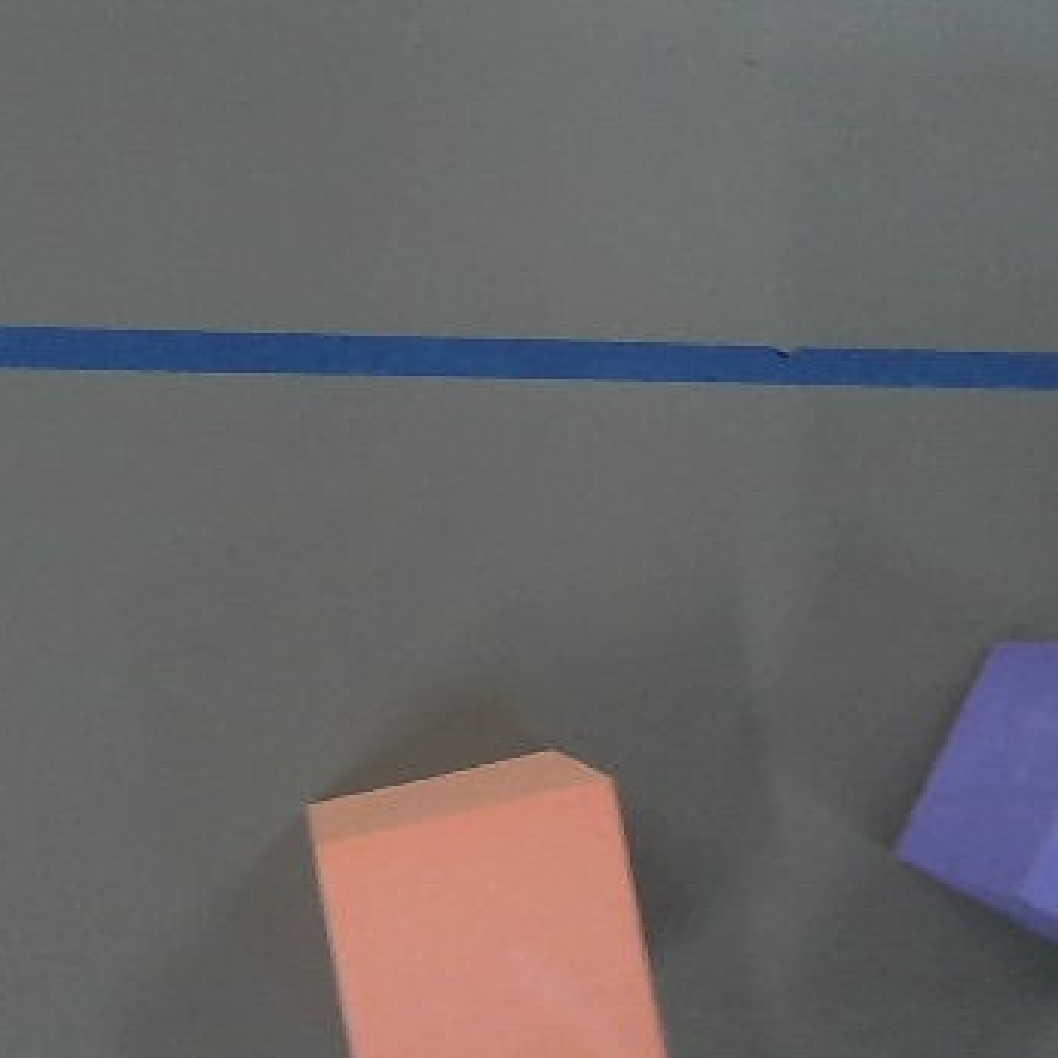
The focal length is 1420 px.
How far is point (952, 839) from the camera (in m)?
0.334
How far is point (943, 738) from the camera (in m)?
0.360
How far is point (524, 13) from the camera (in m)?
0.358
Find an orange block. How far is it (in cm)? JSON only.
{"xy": [481, 912], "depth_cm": 27.6}
